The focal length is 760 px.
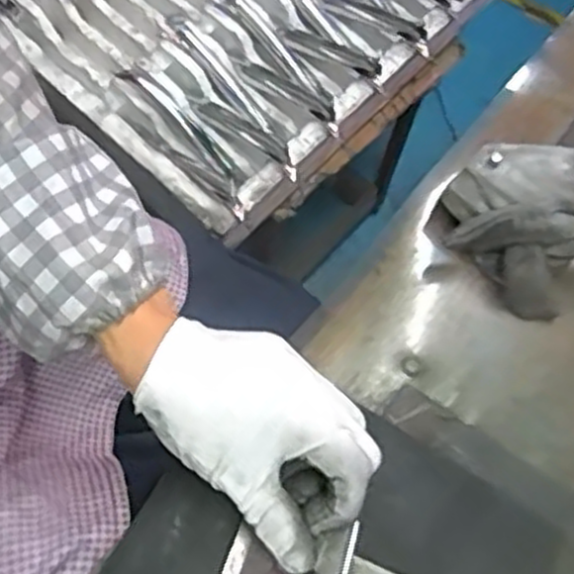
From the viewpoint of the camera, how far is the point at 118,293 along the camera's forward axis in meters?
0.368

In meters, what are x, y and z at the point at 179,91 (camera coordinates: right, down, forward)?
(-0.112, -0.205, 0.773)

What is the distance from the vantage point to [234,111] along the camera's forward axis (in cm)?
79.3

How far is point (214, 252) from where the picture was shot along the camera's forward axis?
686 millimetres

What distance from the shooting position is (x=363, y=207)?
1408 mm

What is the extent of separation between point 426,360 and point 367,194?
97.4 centimetres

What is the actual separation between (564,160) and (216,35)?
465mm

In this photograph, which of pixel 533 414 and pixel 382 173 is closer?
pixel 533 414

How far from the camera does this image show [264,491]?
371 millimetres

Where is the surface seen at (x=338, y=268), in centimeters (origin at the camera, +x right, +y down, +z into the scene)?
(9.1, -3.7, 142.8)

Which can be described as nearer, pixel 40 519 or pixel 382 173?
pixel 40 519

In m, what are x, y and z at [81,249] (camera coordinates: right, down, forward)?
(-0.099, -0.018, 0.359)

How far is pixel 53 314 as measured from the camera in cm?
35.3

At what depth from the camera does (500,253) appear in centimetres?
47.1

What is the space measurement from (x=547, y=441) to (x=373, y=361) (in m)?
0.099

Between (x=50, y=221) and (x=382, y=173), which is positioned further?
(x=382, y=173)

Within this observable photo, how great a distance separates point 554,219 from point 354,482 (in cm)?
18.6

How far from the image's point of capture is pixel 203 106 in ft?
2.570

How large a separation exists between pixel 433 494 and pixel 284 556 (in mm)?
103

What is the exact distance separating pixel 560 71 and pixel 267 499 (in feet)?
1.181

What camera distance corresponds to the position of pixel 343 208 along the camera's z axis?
4.664ft

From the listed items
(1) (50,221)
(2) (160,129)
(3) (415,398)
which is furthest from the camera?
(2) (160,129)

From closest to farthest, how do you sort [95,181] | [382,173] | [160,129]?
[95,181], [160,129], [382,173]
